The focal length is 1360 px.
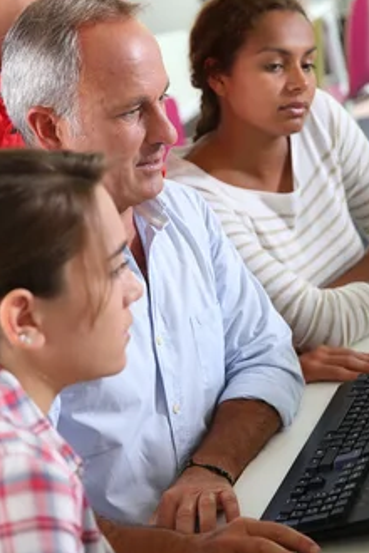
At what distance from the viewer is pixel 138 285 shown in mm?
1335

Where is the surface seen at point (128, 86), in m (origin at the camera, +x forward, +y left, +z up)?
(1.73, 0.07, 0.24)

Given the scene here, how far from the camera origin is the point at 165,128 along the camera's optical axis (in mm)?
1748

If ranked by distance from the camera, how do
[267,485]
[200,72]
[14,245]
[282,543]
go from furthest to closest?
[200,72]
[267,485]
[282,543]
[14,245]

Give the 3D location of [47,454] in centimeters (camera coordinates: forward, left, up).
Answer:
(113, 11, -15)

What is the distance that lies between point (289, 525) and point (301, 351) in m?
0.78

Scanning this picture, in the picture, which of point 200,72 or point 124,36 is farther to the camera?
point 200,72

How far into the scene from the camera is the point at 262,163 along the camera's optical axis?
2.46 metres

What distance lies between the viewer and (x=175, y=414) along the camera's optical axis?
1778 mm

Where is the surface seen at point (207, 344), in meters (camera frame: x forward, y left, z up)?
(1.89, -0.03, -0.09)

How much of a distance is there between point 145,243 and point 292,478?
403 millimetres

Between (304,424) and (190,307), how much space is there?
225mm

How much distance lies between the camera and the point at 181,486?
5.39ft

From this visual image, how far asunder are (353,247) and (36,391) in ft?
4.79

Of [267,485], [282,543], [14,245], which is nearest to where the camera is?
[14,245]

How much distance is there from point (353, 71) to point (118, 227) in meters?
4.96

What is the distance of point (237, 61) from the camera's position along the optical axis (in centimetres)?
245

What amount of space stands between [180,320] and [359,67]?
4.45 meters

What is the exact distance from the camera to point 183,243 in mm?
1906

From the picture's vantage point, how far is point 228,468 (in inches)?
67.4

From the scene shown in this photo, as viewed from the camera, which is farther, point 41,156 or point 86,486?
point 86,486

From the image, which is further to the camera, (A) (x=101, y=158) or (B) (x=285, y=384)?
(B) (x=285, y=384)

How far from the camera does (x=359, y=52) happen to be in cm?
606
